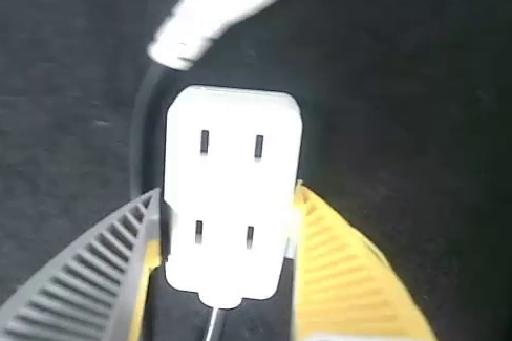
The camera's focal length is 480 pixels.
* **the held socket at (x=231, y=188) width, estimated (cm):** 3
